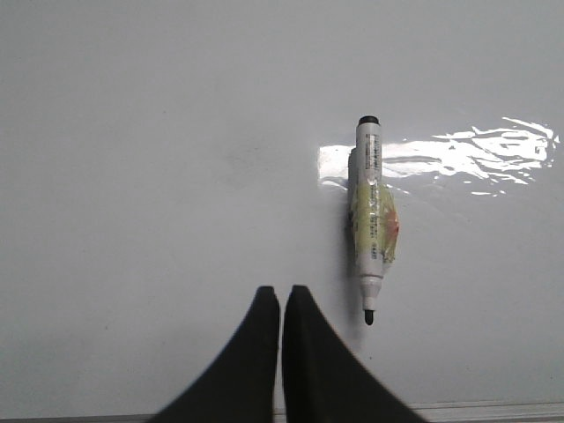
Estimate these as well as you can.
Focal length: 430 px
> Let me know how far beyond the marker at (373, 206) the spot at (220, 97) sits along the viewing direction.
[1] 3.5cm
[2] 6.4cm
2
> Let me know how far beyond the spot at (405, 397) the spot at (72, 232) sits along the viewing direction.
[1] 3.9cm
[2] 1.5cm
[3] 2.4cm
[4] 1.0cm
1
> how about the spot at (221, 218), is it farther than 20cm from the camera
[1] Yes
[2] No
1
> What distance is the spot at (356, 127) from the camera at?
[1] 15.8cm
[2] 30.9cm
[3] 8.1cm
2
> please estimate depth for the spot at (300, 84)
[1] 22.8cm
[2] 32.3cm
2
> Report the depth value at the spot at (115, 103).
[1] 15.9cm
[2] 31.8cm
2
